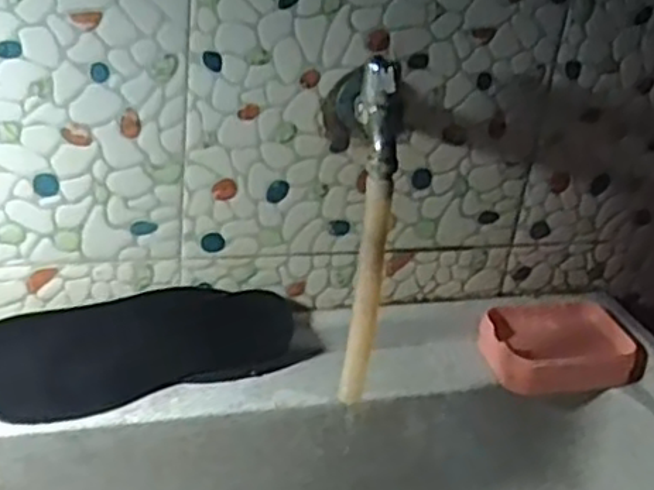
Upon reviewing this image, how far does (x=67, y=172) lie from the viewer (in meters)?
0.612

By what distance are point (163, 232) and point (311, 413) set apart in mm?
185

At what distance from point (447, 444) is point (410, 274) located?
0.149 metres

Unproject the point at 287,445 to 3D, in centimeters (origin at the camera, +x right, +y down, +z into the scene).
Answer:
(-3.2, 16.1, 67.5)

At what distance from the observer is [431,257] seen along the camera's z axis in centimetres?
73.8

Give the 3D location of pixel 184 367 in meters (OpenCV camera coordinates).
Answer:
(-0.115, 0.099, 0.676)

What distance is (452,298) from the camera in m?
0.768

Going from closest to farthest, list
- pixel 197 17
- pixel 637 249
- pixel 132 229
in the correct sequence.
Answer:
pixel 197 17
pixel 132 229
pixel 637 249

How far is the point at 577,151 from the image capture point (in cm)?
72.5

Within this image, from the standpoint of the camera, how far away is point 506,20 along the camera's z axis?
644 millimetres

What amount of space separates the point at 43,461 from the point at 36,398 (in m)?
0.045

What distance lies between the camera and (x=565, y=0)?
25.59 inches

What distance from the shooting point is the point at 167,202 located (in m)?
0.643

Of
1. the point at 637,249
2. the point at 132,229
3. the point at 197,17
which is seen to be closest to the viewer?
the point at 197,17

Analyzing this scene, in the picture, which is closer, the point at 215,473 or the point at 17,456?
the point at 17,456

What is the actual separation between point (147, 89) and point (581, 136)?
36.8 cm

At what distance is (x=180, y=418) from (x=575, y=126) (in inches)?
16.00

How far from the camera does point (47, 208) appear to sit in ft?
2.038

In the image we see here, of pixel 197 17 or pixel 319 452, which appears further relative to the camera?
pixel 319 452

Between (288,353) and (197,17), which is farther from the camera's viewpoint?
(288,353)

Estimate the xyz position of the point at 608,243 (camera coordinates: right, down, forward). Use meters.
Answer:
(0.266, -0.001, 0.789)

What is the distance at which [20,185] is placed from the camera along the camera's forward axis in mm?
607

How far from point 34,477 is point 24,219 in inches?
7.54
